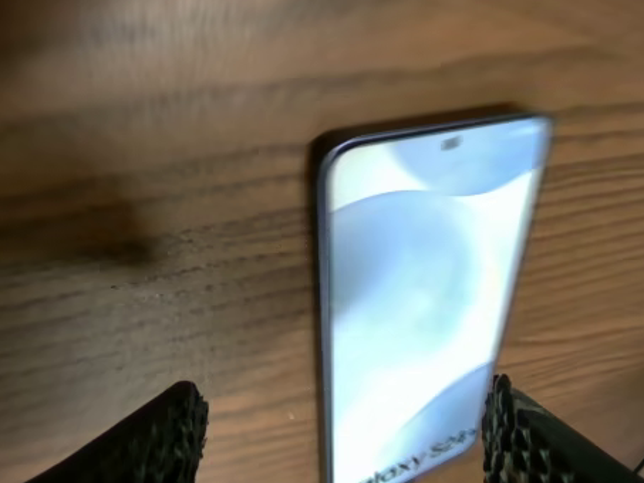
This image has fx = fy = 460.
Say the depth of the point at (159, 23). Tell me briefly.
The point at (159, 23) sits 3.5 inches from the camera.
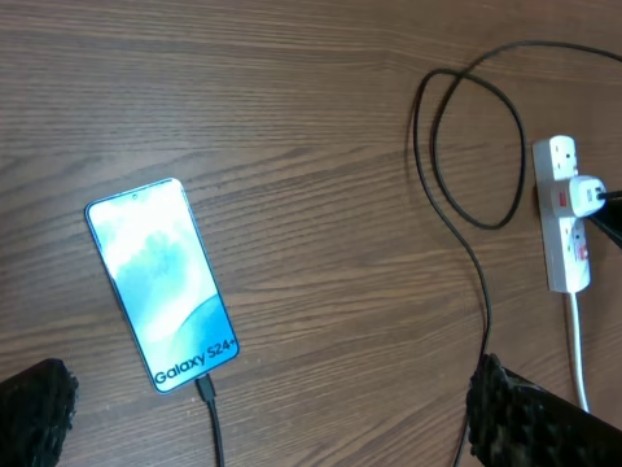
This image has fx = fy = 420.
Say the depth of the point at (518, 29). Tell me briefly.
The point at (518, 29) sits 22.9 inches from the camera.
